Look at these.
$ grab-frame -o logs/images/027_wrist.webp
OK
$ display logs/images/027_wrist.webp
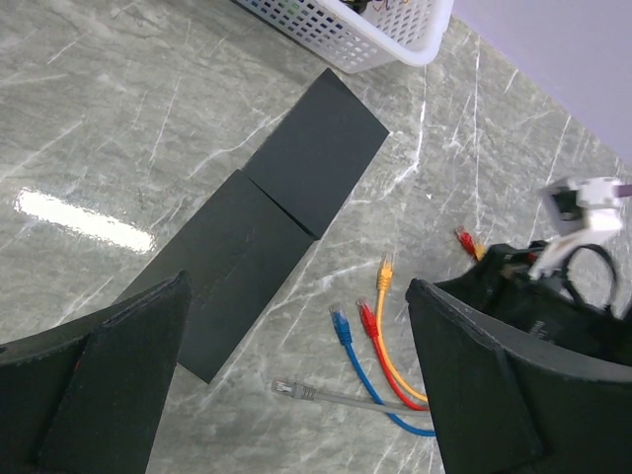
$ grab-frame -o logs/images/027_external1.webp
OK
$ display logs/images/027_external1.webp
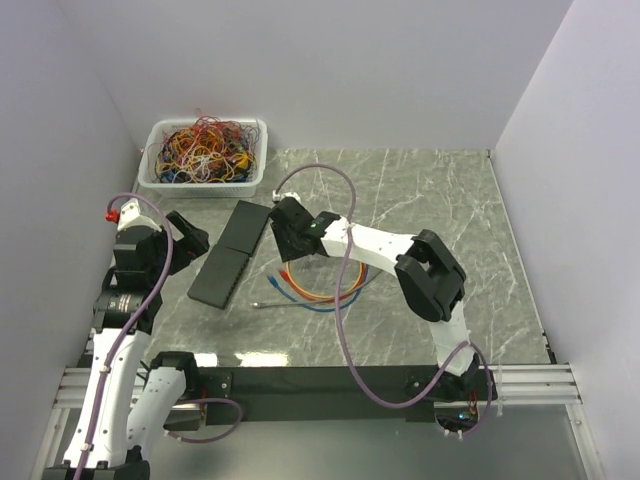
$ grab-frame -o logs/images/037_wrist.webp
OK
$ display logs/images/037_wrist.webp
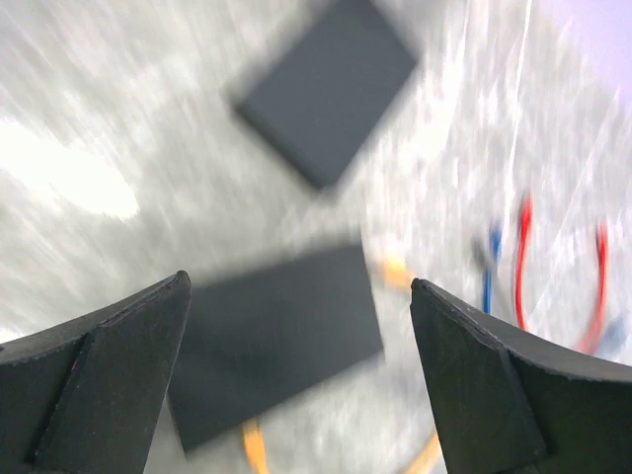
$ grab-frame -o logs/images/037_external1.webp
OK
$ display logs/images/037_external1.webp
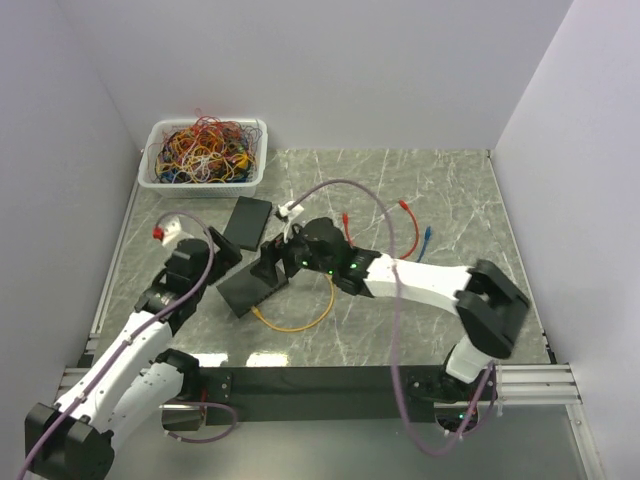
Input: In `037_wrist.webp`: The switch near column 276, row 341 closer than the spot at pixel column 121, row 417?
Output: no
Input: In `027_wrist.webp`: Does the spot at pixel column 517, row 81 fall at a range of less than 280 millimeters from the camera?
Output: no
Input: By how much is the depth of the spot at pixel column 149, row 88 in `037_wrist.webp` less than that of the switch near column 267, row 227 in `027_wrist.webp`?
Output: 111 millimeters
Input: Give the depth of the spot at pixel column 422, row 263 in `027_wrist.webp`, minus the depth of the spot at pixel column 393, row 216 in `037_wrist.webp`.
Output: 127 millimeters
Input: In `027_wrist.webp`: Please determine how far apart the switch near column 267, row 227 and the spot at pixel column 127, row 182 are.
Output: 124 millimeters
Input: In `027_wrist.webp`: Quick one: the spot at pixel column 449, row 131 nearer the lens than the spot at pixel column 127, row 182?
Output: no
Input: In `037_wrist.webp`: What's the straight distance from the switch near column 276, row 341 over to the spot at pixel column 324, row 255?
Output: 68 millimeters
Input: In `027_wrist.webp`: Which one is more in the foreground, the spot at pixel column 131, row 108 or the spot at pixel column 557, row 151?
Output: the spot at pixel column 131, row 108
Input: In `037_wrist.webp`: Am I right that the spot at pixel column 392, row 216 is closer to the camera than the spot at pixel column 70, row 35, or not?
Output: no
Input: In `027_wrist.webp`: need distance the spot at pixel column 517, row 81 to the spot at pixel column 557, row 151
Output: 137 millimeters
